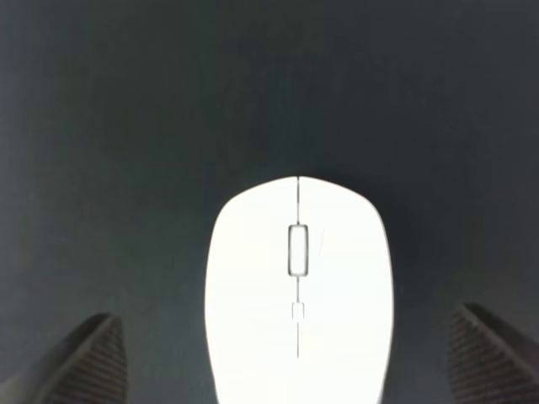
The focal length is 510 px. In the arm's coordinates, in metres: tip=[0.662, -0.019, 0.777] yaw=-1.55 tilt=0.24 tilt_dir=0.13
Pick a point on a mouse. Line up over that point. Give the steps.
Mouse: pixel (299, 287)
Spot straight below the gripper: (285, 286)
Gap right in the image ≈ 0.004 m
Gap up in the image ≈ 0.000 m
Image right, in the arm's axes = (cos(yaw), sin(yaw)) = (cos(-1.55), sin(-1.55)) = (0.021, -1.000)
Image up, in the arm's axes = (-sin(yaw), cos(yaw)) = (1.000, 0.021)
Move = gap right × image right + gap up × image up = 0.004 × (0.021, -1.000) + 0.000 × (1.000, 0.021) = (0.000, -0.004) m
Target = tip + move = (0.662, -0.019) + (0.000, -0.004) = (0.662, -0.023) m
Length of the move = √(0.000² + (-0.004)²) = 0.004 m
Lined up already (within 0.02 m)? 0.004 < 0.02, so yes
